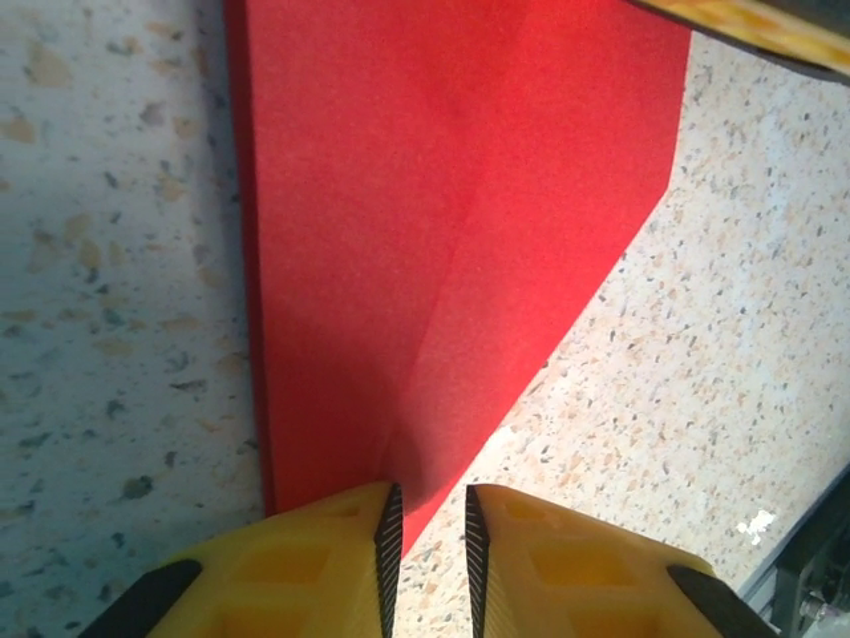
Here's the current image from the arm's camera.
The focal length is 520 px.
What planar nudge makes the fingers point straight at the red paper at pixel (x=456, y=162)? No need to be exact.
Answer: Go 0in right and 2in up.
